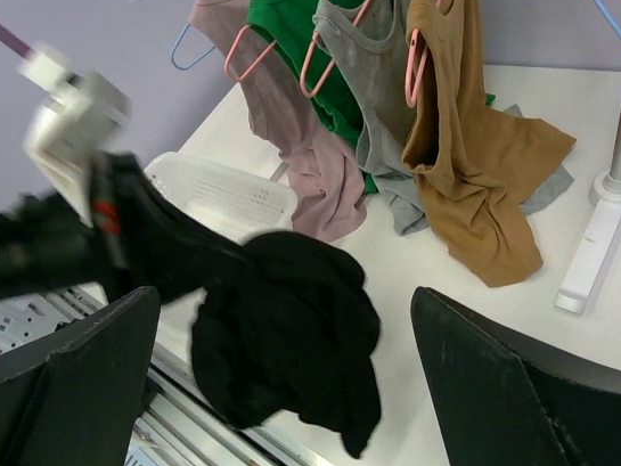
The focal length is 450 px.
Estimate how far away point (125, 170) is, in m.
0.27
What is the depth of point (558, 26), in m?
0.68
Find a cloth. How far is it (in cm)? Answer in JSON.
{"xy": [506, 157], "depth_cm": 65.1}
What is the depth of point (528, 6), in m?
0.68
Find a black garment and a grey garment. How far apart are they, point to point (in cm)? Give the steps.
Black garment: at (286, 336), depth ~ 34.5 cm
Grey garment: at (560, 180), depth ~ 60.8 cm
Offset across the image ~ 40.5 cm
Depth offset = 60.8 - 34.5 = 26.3 cm
Distance = sqrt(offset across the image**2 + depth offset**2) = sqrt(40.5**2 + 26.3**2) = 48.3 cm
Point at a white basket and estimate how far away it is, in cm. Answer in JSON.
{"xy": [237, 203], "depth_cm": 76.2}
